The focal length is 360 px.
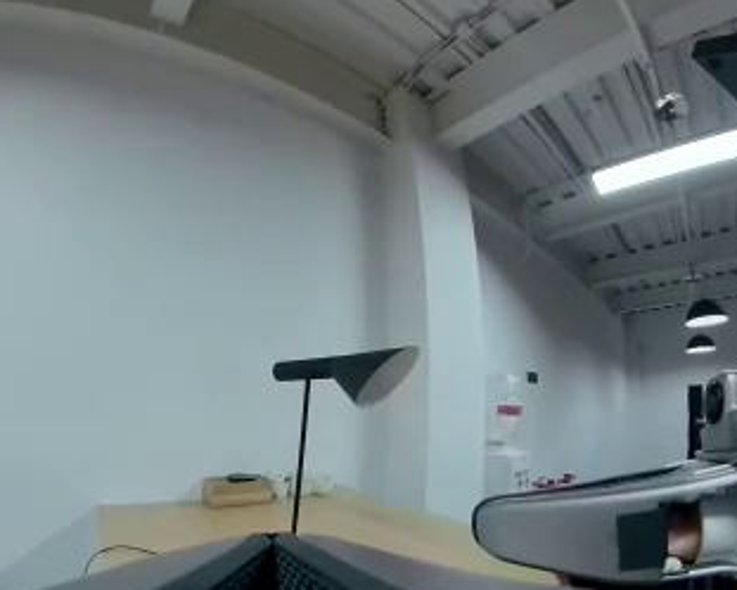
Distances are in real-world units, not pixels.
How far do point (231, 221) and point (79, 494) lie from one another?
1.129 metres

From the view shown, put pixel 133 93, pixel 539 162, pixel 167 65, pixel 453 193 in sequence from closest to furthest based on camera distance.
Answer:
pixel 133 93 < pixel 167 65 < pixel 453 193 < pixel 539 162

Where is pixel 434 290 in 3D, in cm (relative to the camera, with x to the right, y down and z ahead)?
(31.7, -2.5, 178.4)

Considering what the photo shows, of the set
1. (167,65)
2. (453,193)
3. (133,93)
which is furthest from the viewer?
(453,193)

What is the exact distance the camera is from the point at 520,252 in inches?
130.97

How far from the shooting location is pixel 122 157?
107.9 cm

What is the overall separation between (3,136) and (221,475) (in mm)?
1444

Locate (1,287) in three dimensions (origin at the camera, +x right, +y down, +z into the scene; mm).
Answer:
(-1057, -78, 709)

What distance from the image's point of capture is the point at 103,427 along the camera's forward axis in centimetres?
83.5

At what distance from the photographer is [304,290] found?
1.522 m

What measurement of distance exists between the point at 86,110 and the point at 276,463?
1.546 meters

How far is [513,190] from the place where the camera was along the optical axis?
3.352 metres

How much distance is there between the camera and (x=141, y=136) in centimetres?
114.8

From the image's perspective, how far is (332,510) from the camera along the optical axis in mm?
1049

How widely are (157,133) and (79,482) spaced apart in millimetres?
1298

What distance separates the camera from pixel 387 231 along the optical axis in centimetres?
197.1

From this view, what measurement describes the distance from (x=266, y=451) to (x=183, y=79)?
1.609 meters

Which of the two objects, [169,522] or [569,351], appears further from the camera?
[569,351]

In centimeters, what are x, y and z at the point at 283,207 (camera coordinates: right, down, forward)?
(-35.6, -39.0, 154.3)

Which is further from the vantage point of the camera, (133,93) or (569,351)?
(569,351)

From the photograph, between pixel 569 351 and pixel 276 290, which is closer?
pixel 276 290

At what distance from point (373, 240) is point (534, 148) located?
179.9 centimetres

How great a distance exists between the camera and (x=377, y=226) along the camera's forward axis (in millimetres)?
1966
